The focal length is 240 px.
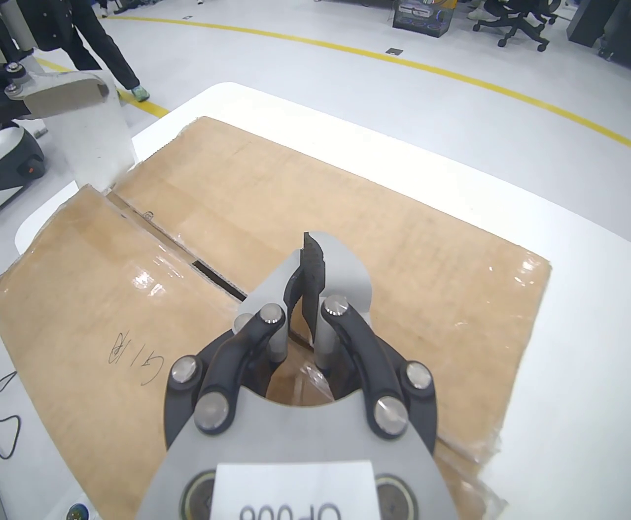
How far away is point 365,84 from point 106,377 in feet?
6.70

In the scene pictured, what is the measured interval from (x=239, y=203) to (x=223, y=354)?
0.13 m

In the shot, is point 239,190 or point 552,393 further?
point 552,393

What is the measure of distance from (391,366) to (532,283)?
4.74 inches

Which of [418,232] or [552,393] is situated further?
[552,393]

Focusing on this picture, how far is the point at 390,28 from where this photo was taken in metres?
2.11

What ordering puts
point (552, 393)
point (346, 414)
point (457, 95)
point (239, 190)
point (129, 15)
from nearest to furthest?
point (346, 414), point (239, 190), point (552, 393), point (457, 95), point (129, 15)

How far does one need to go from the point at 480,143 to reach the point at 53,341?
176.7 cm

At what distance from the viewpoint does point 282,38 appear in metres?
2.15

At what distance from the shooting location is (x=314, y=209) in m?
0.17

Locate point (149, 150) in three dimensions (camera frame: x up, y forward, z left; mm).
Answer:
(209, 485, 327)

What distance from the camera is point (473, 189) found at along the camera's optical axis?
1.195 ft

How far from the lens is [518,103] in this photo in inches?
57.38

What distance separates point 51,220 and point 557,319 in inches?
20.77

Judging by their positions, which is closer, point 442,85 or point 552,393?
point 552,393

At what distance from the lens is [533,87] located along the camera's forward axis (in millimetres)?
1552

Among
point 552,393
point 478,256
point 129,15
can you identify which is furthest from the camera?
point 129,15

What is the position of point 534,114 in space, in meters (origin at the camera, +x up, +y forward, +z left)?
(0.885, 1.395, -1.502)

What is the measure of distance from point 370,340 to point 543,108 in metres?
2.31

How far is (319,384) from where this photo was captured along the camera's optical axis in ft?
0.36

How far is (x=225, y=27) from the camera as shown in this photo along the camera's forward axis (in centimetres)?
241.9

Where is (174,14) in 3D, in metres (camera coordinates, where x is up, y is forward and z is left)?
(3.154, 2.901, 1.734)

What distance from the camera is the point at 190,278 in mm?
147
